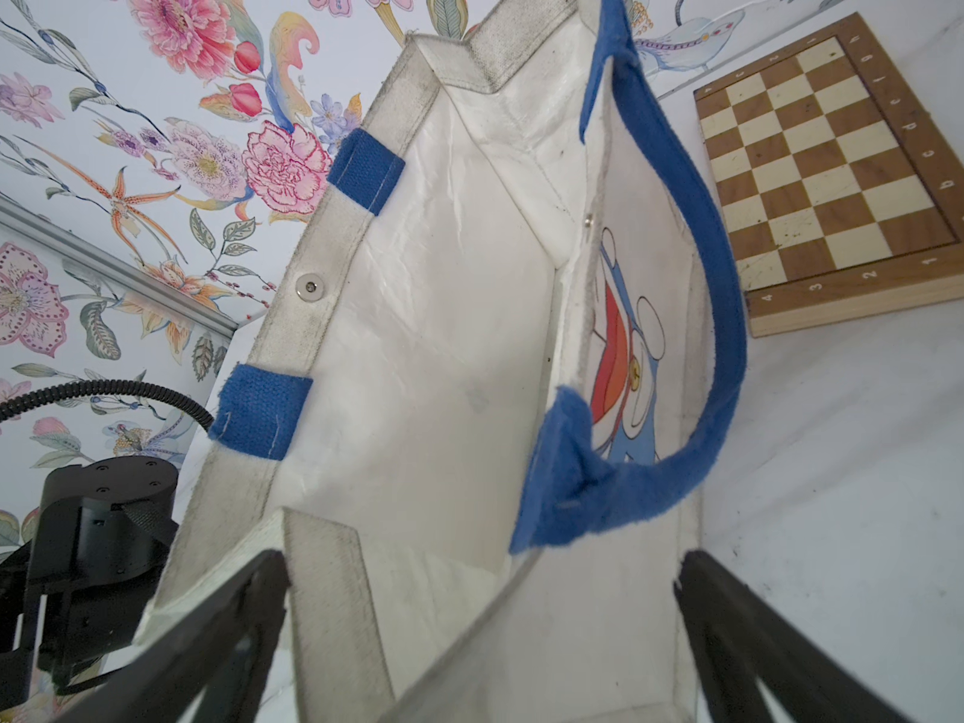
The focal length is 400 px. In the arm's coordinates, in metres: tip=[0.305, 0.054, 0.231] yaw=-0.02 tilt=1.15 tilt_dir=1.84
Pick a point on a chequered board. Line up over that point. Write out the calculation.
Chequered board: pixel (825, 199)
Going straight down, the gripper lands at: (677, 621)
Error right in the picture: about 0.159 m
Error up in the picture: about 0.222 m
Picture right, in the arm's axes = (cos(yaw), sin(yaw)) = (cos(-0.02), sin(-0.02)) = (1.000, -0.020)
Picture up, in the arm's axes = (-sin(yaw), cos(yaw)) = (0.020, 1.000)
Move = error right * picture right + error up * picture up = 0.159 * (1.000, -0.020) + 0.222 * (0.020, 1.000) = (0.163, 0.219) m
Target = tip + move = (0.305, 0.054) + (0.163, 0.219) = (0.468, 0.273) m
Length of the move = sqrt(0.163^2 + 0.219^2) = 0.273 m
Lined up before moving (within 0.02 m)? 0.273 >= 0.02, so no
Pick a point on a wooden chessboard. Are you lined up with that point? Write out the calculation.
Wooden chessboard: pixel (864, 229)
Going straight down, the gripper lands at: (677, 621)
Error right in the picture: about 0.167 m
Error up in the picture: about 0.190 m
Picture right, in the arm's axes = (cos(yaw), sin(yaw)) = (cos(-0.02), sin(-0.02)) = (1.000, -0.020)
Picture up, in the arm's axes = (-sin(yaw), cos(yaw)) = (0.020, 1.000)
Move = error right * picture right + error up * picture up = 0.167 * (1.000, -0.020) + 0.190 * (0.020, 1.000) = (0.171, 0.187) m
Target = tip + move = (0.305, 0.054) + (0.171, 0.187) = (0.476, 0.241) m
Length of the move = sqrt(0.171^2 + 0.187^2) = 0.253 m
Lined up (within 0.02 m)? 0.253 >= 0.02, so no
